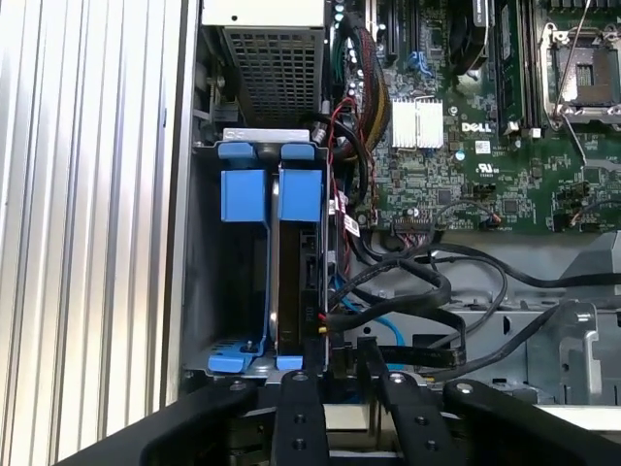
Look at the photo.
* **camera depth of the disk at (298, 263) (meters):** 0.194
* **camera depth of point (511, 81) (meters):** 0.326
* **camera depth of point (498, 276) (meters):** 0.336
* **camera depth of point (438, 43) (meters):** 0.349
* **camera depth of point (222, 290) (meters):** 0.264
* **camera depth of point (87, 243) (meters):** 0.344
